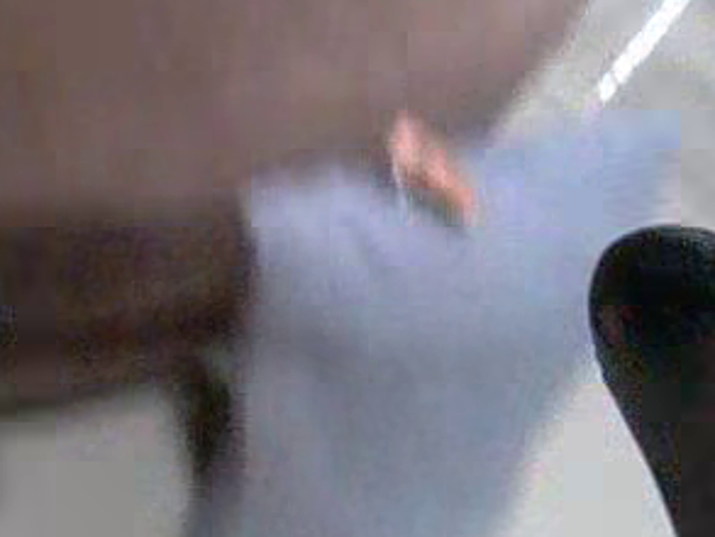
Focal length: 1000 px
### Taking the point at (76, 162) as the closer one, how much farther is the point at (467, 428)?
95mm.

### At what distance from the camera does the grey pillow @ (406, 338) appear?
480mm.

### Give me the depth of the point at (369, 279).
464mm.

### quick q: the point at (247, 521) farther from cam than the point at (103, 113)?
Yes.

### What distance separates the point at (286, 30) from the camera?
496mm.

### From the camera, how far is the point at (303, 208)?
454mm.

